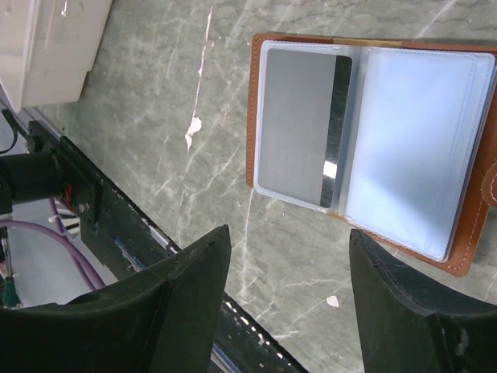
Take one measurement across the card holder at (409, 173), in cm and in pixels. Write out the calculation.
Actual size ~ 10.2 cm
Opposite edges: (394, 245), (406, 42)
Size in pixels = sqrt((406 - 394)**2 + (245 - 42)**2) = 203 px
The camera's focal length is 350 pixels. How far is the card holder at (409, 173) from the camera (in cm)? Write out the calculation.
Depth = focal length * actual size / size in pixels = 350 * 10.2 / 203 = 17.6 cm
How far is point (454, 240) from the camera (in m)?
0.165
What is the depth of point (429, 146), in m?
0.161
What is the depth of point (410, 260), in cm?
19.8
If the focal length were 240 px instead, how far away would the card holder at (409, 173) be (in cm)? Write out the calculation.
Depth = focal length * actual size / size in pixels = 240 * 10.2 / 203 = 12.1 cm
